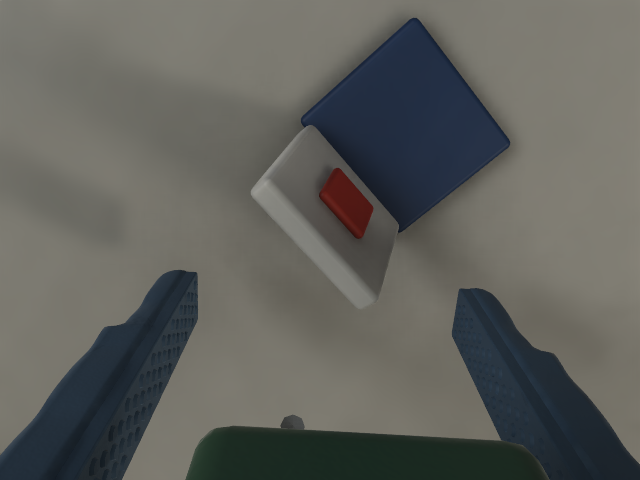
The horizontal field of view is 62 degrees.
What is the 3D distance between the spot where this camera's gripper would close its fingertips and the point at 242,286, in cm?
4.1

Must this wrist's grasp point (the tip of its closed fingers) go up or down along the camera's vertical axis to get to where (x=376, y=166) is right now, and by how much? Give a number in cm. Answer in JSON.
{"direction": "up", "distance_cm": 4.4}

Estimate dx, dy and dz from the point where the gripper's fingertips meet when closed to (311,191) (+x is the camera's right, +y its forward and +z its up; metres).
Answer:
(-0.005, -0.021, 0.034)

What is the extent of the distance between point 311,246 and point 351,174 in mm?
39

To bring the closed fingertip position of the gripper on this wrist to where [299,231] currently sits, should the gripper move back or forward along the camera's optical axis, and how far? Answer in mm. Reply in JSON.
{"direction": "back", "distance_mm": 28}

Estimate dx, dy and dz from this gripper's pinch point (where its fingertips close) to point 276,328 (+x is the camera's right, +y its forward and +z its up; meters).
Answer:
(-0.019, 0.032, -0.013)

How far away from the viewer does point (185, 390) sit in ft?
0.69

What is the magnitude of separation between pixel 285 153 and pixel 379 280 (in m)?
0.04

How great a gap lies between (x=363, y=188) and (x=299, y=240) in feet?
0.13

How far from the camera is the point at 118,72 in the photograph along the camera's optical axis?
17.0 cm

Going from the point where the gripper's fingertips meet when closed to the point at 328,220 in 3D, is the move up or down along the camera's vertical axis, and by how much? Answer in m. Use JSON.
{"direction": "up", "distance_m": 0.026}

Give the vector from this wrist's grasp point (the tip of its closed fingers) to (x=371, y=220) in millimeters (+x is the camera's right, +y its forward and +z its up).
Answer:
(14, -3, 26)

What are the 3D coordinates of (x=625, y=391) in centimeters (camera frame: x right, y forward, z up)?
(12.0, 20.8, -6.0)

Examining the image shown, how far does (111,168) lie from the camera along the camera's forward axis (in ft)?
0.59

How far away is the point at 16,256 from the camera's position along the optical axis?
19.1 cm

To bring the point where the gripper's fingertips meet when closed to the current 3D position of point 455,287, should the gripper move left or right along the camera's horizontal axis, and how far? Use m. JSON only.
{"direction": "right", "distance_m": 0.047}

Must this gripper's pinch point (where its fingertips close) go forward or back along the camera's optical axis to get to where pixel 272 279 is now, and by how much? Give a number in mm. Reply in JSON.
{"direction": "forward", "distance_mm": 26}

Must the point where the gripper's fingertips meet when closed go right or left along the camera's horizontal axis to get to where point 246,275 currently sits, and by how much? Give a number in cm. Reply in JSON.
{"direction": "left", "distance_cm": 2.9}

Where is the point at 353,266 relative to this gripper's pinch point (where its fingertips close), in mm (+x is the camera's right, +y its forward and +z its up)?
(7, -24, 13)

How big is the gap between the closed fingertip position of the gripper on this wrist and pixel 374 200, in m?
0.04
